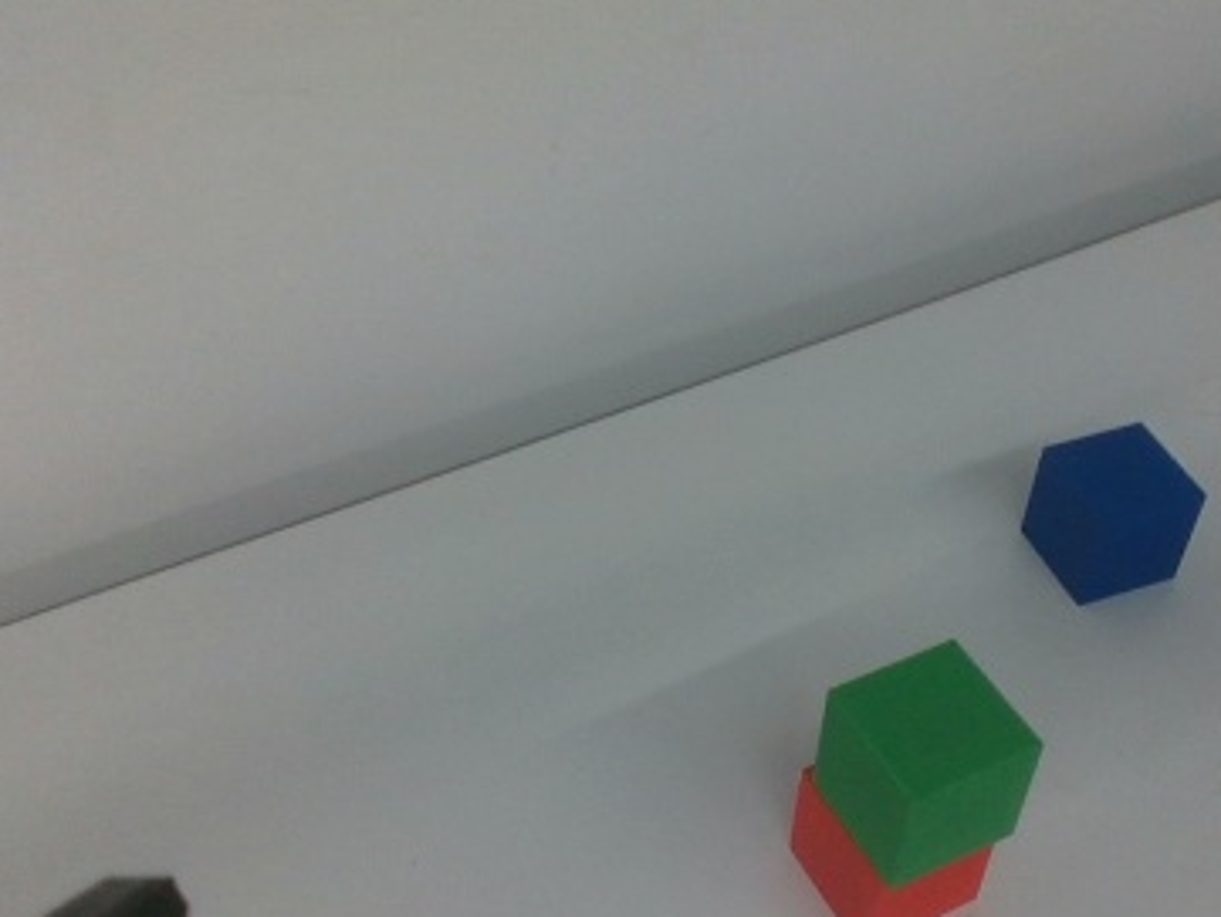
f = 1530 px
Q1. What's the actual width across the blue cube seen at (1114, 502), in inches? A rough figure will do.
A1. Approx. 3 inches

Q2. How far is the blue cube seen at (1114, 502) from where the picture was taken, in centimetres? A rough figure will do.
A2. Approx. 63 centimetres

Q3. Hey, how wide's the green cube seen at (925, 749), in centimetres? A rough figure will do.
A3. Approx. 7 centimetres

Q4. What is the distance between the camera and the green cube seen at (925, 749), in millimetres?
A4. Approx. 469 millimetres

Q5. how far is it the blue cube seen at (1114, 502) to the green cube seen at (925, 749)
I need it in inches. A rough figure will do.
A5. Approx. 8 inches

